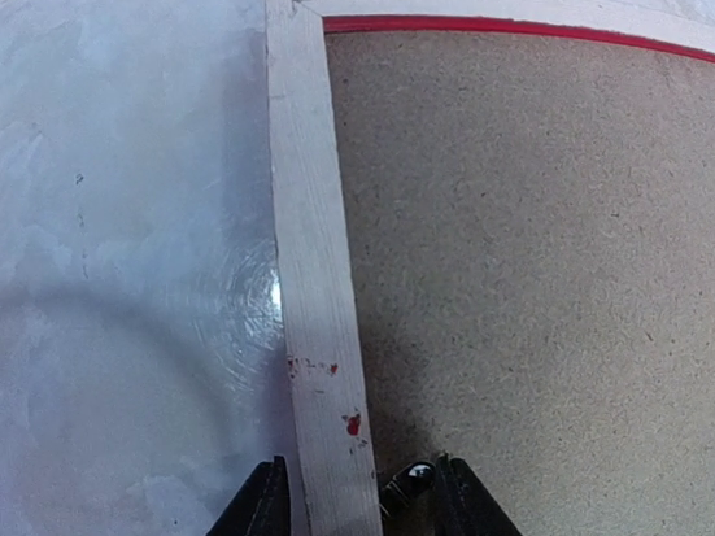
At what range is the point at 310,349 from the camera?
96mm

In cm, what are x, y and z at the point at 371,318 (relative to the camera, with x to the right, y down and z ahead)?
(0.3, 1.2, 10.8)

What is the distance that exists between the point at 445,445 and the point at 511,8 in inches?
5.10

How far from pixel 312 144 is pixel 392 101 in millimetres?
30

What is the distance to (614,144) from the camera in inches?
4.91

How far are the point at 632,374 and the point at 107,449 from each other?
14.7 centimetres

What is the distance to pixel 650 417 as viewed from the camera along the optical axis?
0.372 ft

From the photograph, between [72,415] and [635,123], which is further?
[635,123]

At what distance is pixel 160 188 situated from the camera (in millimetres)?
115

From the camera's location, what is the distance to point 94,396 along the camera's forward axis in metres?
0.103

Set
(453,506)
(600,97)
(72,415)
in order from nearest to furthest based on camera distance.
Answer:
(453,506) → (72,415) → (600,97)

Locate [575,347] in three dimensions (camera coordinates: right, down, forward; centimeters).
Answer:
(6.0, 2.2, 11.5)

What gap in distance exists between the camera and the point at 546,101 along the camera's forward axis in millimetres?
124

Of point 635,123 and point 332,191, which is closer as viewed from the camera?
point 332,191

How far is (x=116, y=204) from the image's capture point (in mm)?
113

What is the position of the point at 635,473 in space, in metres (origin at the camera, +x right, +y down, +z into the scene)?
(0.083, 0.062, 0.110)

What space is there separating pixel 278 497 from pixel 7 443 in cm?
8.4

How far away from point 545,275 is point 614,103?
0.216 feet

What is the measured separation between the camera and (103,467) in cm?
10.0

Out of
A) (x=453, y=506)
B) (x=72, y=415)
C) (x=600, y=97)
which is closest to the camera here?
(x=453, y=506)

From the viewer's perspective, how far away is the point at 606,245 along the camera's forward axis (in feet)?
0.391
